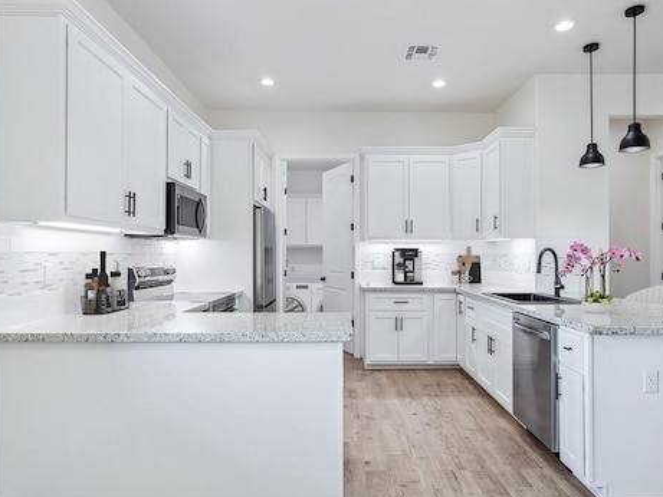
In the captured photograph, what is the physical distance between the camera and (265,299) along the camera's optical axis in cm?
451

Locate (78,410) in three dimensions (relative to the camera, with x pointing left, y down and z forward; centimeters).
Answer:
(111, 72, 202)

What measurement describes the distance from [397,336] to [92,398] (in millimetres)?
3136

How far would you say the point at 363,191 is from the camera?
5.10 m

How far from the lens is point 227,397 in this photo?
2.01 m

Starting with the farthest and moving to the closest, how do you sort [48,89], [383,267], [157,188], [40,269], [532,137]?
[383,267]
[532,137]
[157,188]
[40,269]
[48,89]

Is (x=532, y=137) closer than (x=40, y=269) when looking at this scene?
No

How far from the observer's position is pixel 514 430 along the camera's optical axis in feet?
9.96

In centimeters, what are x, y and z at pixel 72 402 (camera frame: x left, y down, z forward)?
(114, 68, 202)

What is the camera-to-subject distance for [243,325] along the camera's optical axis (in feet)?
7.00

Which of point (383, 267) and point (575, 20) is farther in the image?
point (383, 267)

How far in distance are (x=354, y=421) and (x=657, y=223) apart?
4.28 m

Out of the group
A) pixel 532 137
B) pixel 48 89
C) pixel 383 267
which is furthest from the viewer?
pixel 383 267

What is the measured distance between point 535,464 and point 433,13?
2.91m

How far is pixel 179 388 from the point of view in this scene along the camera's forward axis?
2.02m

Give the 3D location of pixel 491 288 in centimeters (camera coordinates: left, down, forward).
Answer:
(-166, 41, 460)

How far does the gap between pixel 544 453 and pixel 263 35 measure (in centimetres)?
342

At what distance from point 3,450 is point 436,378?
11.2 feet

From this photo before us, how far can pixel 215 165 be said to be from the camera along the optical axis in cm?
416

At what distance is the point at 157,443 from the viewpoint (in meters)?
2.02

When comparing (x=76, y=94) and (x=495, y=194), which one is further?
(x=495, y=194)

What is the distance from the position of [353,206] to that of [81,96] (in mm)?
3436

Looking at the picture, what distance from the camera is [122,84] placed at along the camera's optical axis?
8.23 feet
